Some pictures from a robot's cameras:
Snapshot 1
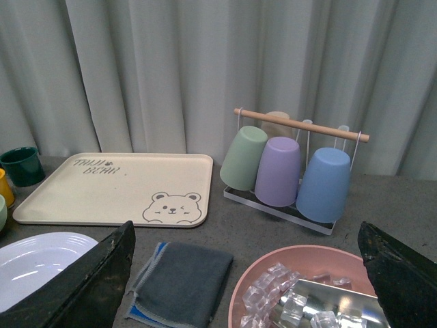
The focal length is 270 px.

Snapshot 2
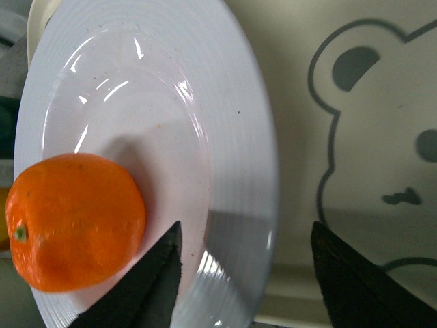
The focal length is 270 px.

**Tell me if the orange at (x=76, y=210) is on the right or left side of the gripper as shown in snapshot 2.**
left

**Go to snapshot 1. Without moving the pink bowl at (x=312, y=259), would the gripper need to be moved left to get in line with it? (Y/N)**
N

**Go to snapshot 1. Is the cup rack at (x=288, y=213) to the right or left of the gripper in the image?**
right

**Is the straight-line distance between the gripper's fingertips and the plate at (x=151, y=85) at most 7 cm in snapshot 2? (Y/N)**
N

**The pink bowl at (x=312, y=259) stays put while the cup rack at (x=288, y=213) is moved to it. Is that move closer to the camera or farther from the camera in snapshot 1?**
closer

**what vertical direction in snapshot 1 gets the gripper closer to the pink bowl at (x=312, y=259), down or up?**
down

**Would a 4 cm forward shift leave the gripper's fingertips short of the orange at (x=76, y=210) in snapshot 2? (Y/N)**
N

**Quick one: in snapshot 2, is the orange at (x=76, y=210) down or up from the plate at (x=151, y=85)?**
down

